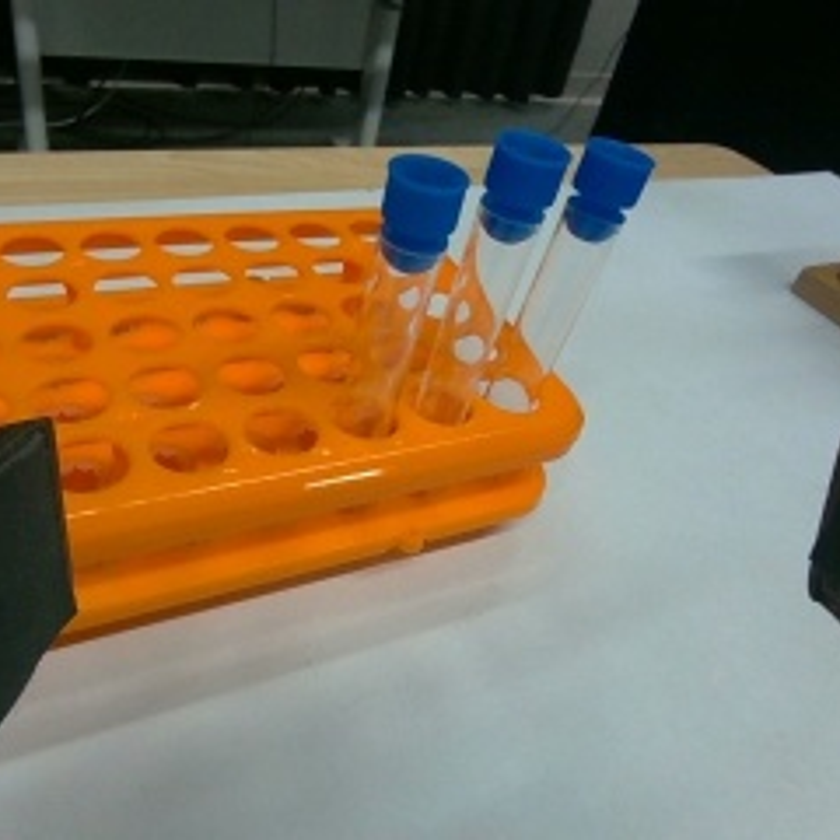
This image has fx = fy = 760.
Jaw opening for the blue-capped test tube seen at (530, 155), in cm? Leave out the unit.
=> 1.4
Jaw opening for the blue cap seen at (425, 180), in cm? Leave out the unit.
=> 1.5
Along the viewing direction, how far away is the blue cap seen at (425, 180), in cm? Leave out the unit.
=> 14.9
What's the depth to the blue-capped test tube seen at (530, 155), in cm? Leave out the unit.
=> 15.3
